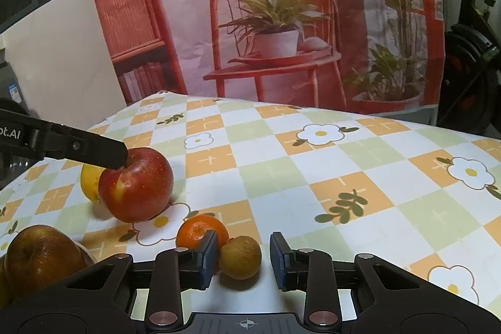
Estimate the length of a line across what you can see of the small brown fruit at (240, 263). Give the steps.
Actual size: about 2.8 cm
Edges: (240, 236), (240, 280)
Apparent size = 280 - 236 = 44 px
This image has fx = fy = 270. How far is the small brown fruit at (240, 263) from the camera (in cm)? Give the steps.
Depth = focal length * actual size / apparent size = 270 * 2.8 / 44 = 17.2 cm
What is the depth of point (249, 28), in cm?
75.0
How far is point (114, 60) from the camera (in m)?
0.738
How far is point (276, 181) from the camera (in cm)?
25.2
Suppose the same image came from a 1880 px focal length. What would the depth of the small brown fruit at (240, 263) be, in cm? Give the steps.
Depth = focal length * actual size / apparent size = 1880 * 2.8 / 44 = 119.6 cm
